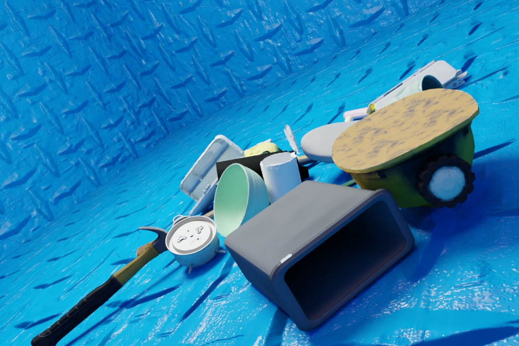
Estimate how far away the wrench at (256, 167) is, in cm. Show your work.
Edges: (215, 164), (307, 168)
Real span across the view ≈ 22.2 cm
Apparent span = √((307 − 215)² + (168 − 164)²) = 92 px
Focal length ≈ 480 px
Depth = focal length × real span ÷ apparent span = 480 × 22.2 ÷ 92 = 115.8 cm
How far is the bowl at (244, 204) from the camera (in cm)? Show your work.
Edges: (213, 217), (263, 180)
Real span across the view ≈ 12.7 cm
Apparent span = √((263 − 213)² + (217 − 180)²) = 62 px
Depth = focal length × real span ÷ apparent span = 480 × 12.7 ÷ 62 = 98.3 cm
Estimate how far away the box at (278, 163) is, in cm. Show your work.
Edges: (288, 125), (271, 203)
Real span across the view ≈ 16.4 cm
Apparent span = √((288 − 271)² + (203 − 125)²) = 80 px
Depth = focal length × real span ÷ apparent span = 480 × 16.4 ÷ 80 = 98.4 cm
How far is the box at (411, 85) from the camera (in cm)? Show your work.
Edges: (369, 105), (466, 75)
Real span across the view ≈ 24.3 cm
Apparent span = √((466 − 369)² + (105 − 75)²) = 102 px
Depth = focal length × real span ÷ apparent span = 480 × 24.3 ÷ 102 = 114.4 cm
